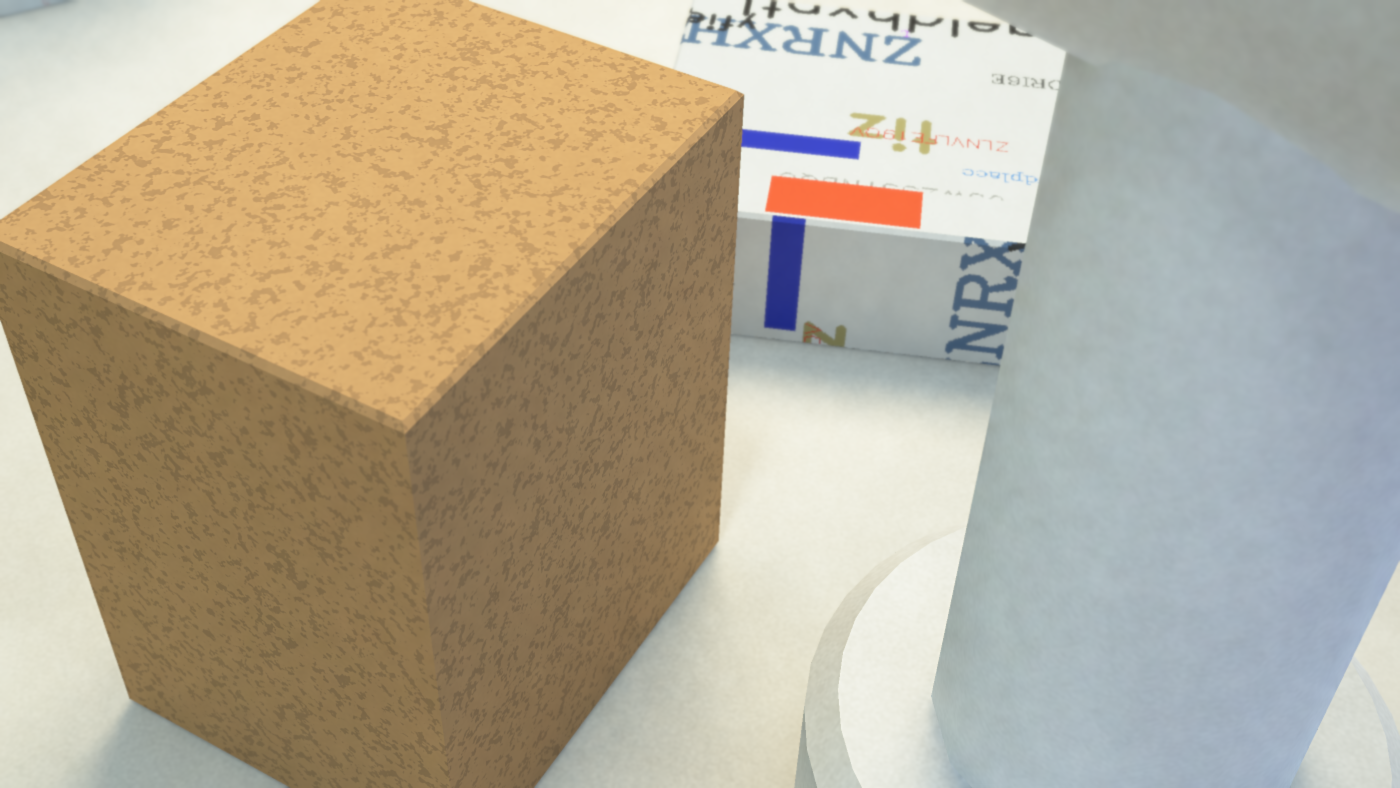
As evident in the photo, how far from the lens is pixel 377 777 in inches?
8.74

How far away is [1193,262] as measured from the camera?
138 mm

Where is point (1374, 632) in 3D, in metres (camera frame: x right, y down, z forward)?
(0.108, 0.038, 0.267)

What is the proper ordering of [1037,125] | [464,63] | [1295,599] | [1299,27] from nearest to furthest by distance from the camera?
[1299,27] < [1295,599] < [464,63] < [1037,125]

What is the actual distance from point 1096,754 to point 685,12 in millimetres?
257

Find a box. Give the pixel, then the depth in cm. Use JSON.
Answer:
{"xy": [879, 171], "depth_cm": 30.5}

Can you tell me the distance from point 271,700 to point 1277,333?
0.144 m

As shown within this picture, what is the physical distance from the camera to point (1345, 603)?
16.6 cm

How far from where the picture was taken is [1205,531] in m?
0.155

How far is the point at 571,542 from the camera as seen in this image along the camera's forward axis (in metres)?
0.219

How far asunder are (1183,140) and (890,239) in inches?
6.32

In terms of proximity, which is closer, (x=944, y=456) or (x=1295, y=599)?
(x=1295, y=599)

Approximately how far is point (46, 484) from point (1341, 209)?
0.731ft

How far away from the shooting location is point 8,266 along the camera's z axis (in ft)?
0.620

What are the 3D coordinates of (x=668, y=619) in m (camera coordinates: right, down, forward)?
(-0.005, 0.036, 0.264)

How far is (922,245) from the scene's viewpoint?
293 mm

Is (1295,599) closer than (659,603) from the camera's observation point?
Yes

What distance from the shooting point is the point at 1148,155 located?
0.137 m
